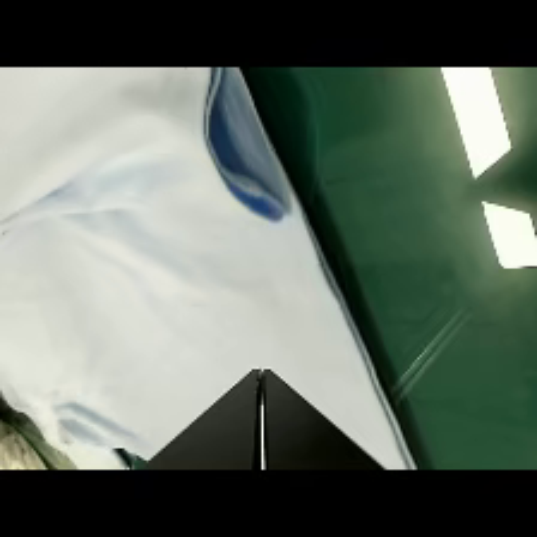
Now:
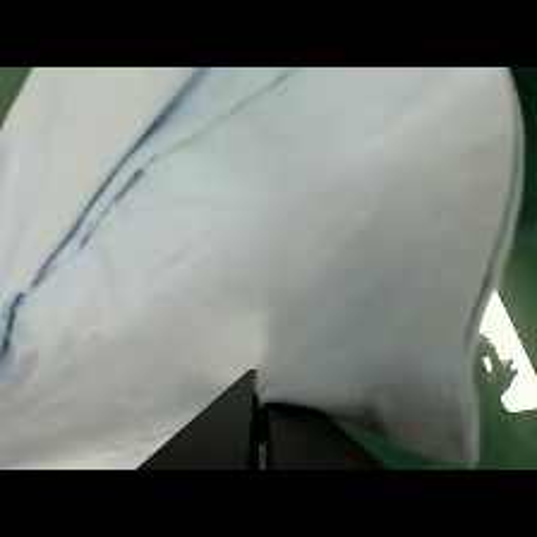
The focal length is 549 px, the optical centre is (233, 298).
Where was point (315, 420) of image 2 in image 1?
on the gripper
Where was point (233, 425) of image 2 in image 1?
on the gripper
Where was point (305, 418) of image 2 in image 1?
on the gripper
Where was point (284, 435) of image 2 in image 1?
on the gripper
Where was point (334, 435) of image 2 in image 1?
on the gripper
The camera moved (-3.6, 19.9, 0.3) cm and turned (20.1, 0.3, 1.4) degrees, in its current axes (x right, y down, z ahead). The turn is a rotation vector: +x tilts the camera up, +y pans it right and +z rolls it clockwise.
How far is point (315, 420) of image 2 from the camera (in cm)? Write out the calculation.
In image 1: it moves with the camera, so can't triangulate
Estimated depth ≈ 12.6 cm
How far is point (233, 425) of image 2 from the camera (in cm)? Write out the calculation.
In image 1: it moves with the camera, so can't triangulate
Estimated depth ≈ 12.4 cm
